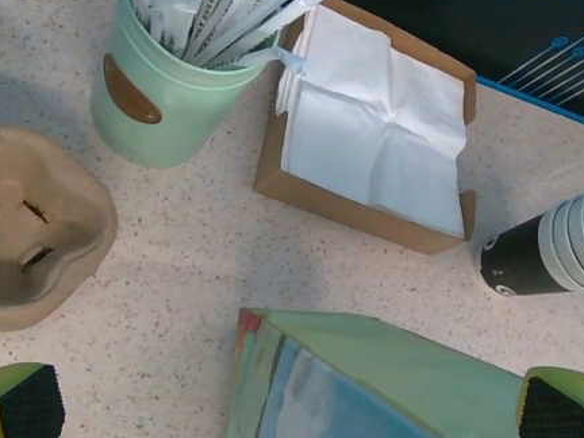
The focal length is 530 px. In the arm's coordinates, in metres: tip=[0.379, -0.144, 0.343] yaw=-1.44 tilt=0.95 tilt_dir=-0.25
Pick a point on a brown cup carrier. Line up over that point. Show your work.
Brown cup carrier: pixel (3, 223)
Going straight down, the gripper lands at: (72, 402)
Gap right in the picture ≈ -0.064 m
Gap up in the picture ≈ 0.107 m
Picture right, in the arm's axes = (cos(yaw), sin(yaw)) = (cos(-1.44), sin(-1.44)) = (0.130, -0.991)
Picture up, in the arm's axes = (-sin(yaw), cos(yaw)) = (0.991, 0.130)
Move = gap right × picture right + gap up × picture up = -0.064 × (0.130, -0.991) + 0.107 × (0.991, 0.130) = (0.098, 0.077) m
New position = tip + move = (0.379, -0.144) + (0.098, 0.077) = (0.477, -0.067) m
Distance to move = √(0.098² + 0.077²) = 0.125 m
Lined up before the move (within 0.02 m)? 0.125 ≥ 0.02, so no
